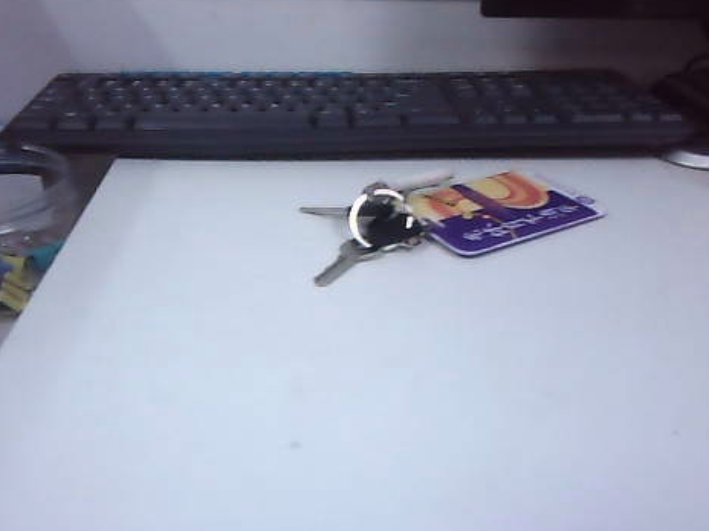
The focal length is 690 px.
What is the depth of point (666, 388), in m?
0.273
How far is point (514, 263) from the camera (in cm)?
35.1
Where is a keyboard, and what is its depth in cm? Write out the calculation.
Position in the image: (581, 112)
Endpoints: (17, 115), (679, 113)
Span in the image = sqrt((679 - 17)**2 + (115 - 113)**2) = 662 px
Physical span ~ 43.3 cm
Depth = focal length * physical span / span in the image = 690 * 43.3 / 662 = 45.1 cm
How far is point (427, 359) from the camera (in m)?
0.285
